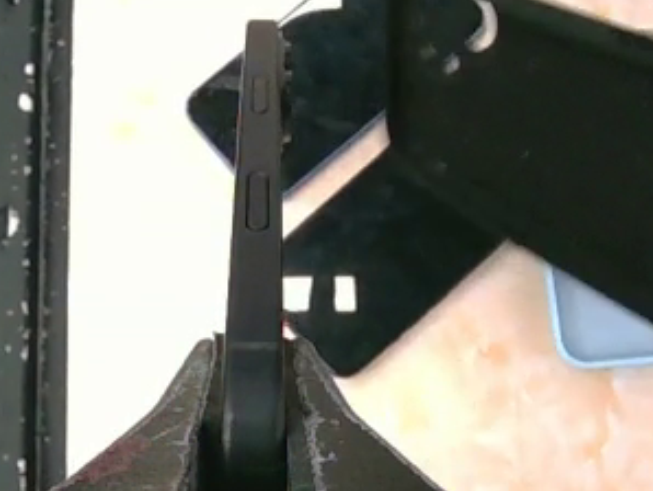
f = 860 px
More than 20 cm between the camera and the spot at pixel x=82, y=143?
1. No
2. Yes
2

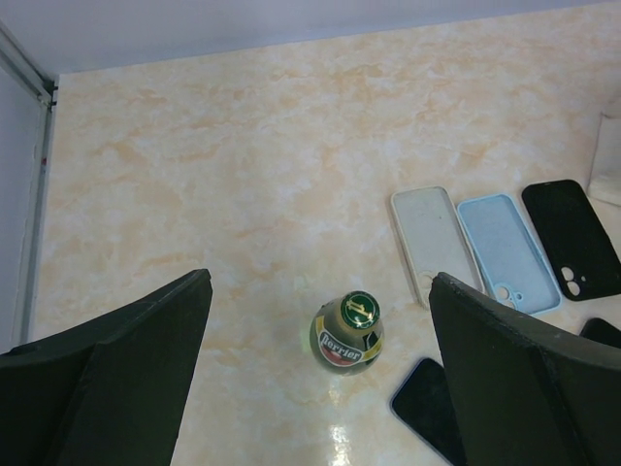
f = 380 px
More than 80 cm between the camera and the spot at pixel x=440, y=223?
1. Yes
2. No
2

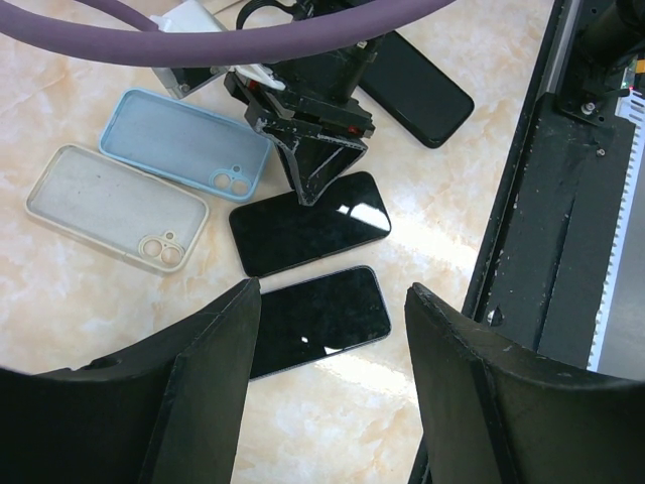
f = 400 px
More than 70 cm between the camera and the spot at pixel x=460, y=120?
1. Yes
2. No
2

